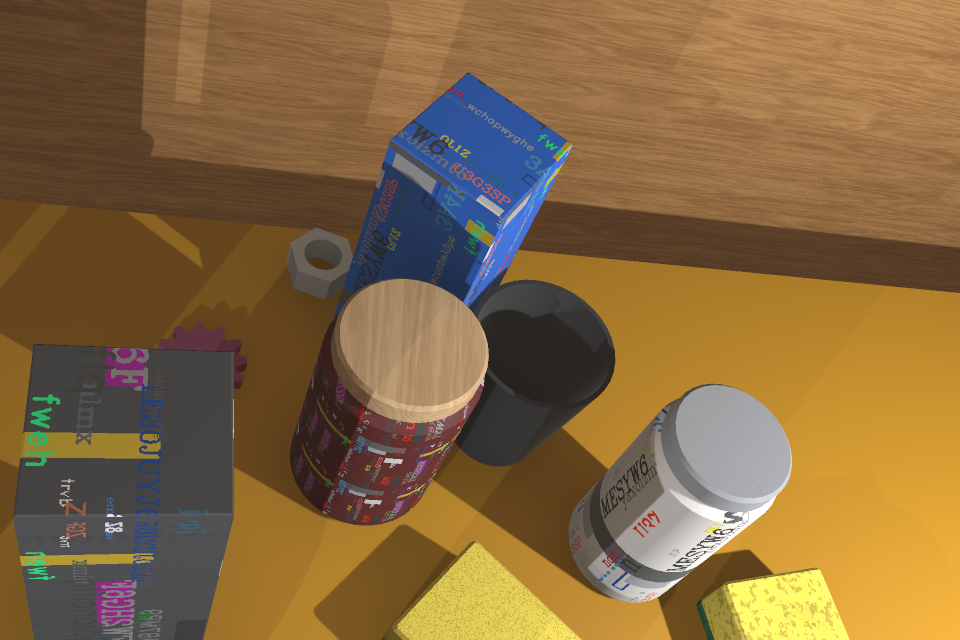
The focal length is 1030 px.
**Along the viewing direction, how far away is the cup at (538, 365)?**
Around 65.3cm.

**Quick check: how far is the cup at (538, 365) from the jar at (680, 492)?**
Around 15.9cm.

**Is the distance from the camera to the jar at (680, 492) smaller than the distance from the camera to the nut at (323, 250)?**
Yes.

**Can you estimate how far pixel (674, 257) is from the nut at (323, 250)?**
Around 49.0cm.

**Distance between pixel (574, 530) and pixel (601, 466) please**
Around 6.3cm.

**Who is nearer to the camera, pixel (674, 257) or pixel (0, 95)?**
Pixel (0, 95).

**So which is further, pixel (45, 8) or pixel (497, 95)?**
Pixel (45, 8).

**What distance is pixel (601, 466) from the camera at?**
Around 66.9cm.

